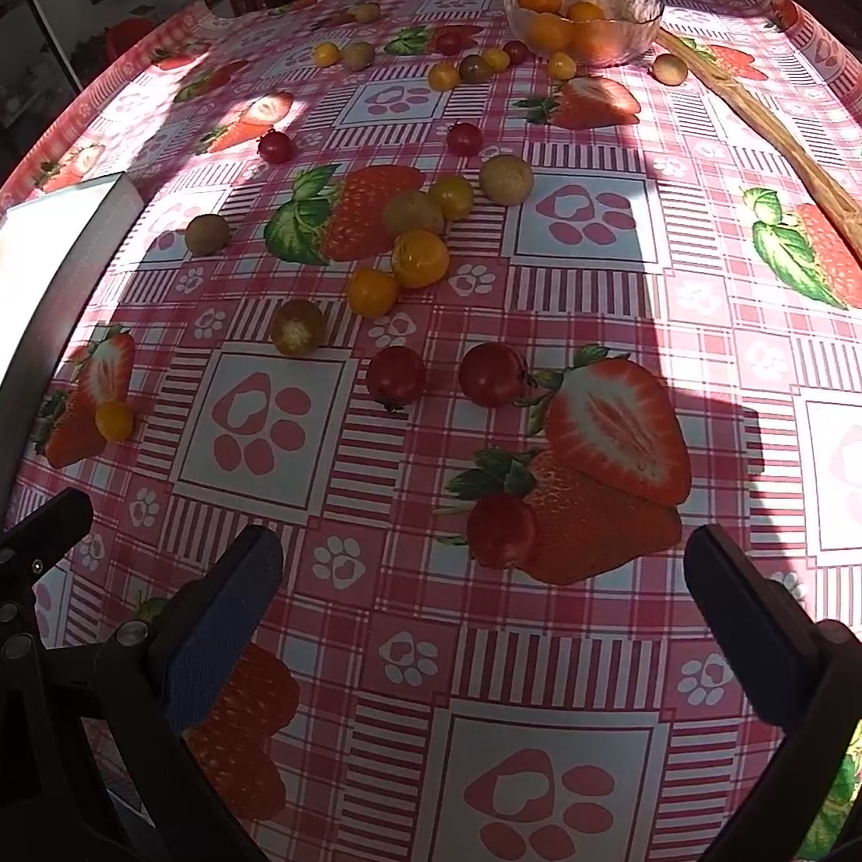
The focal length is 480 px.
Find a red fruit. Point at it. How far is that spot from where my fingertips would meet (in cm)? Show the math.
Where the fingertips would meet: at (484, 525), depth: about 12.9 cm
Red fruit: at (502, 530), depth: about 13.6 cm
Forward = object depth - fingertip depth = 13.6 - 12.9 = 0.7 cm
Right of the fingertips: about 0.5 cm
Down from the fingertips: about 0.3 cm
Total distance = sqrt(forward^2 + right^2 + down^2) = sqrt(0.7^2 + 0.5^2 + 0.3^2) = 0.9 cm
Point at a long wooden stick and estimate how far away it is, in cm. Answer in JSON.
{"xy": [805, 174], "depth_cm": 21.5}
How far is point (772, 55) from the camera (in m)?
0.300
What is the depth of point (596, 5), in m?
0.300
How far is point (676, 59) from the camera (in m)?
0.256
